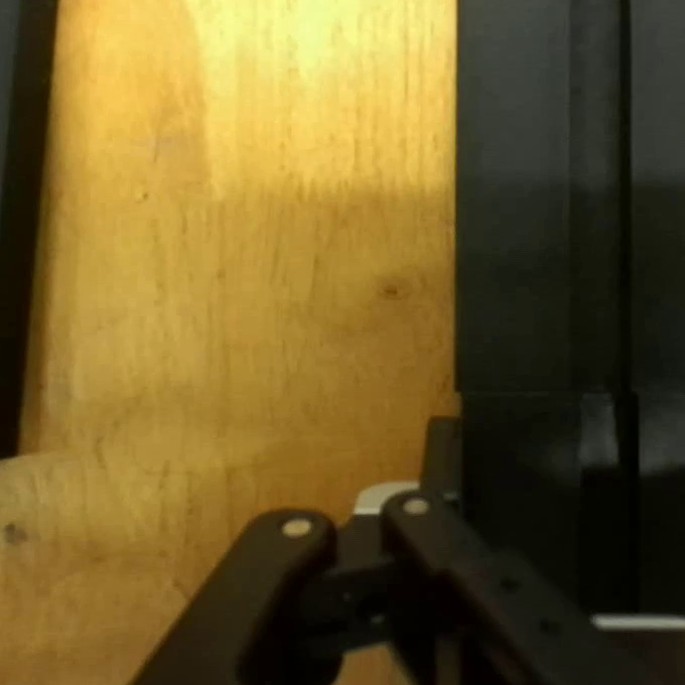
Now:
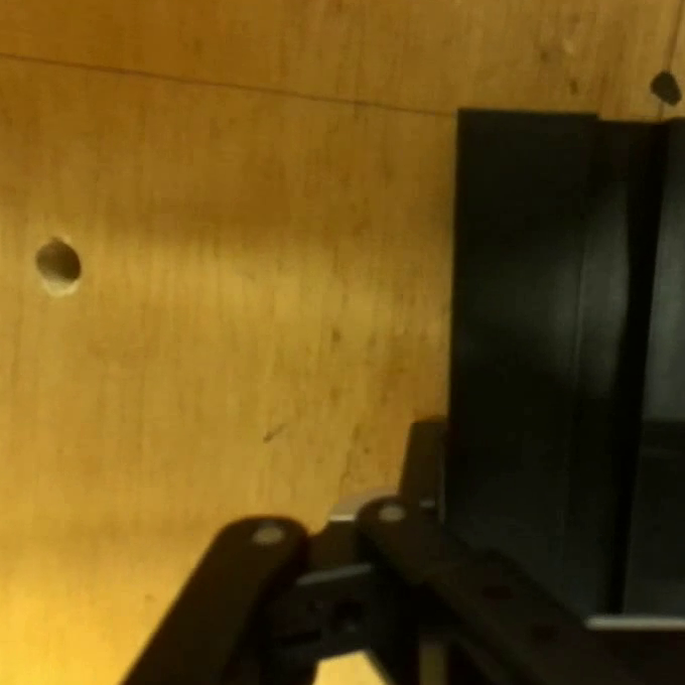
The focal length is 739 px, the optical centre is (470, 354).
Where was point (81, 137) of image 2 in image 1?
out of view
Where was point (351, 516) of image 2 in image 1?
on the gripper
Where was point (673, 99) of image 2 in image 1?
out of view
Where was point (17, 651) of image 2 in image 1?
out of view
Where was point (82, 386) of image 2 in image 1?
out of view
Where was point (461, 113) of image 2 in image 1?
out of view
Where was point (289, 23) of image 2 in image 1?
out of view
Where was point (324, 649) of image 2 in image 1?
on the gripper
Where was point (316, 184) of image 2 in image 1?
out of view
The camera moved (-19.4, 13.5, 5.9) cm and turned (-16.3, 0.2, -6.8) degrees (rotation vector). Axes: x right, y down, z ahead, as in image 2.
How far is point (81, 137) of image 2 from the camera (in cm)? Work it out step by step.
Same point in image 1: out of view, so can't triangulate
Depth ≈ 14.9 cm
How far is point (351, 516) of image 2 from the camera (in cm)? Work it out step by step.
Same point in image 1: it moves with the camera, so can't triangulate
Depth ≈ 12.7 cm
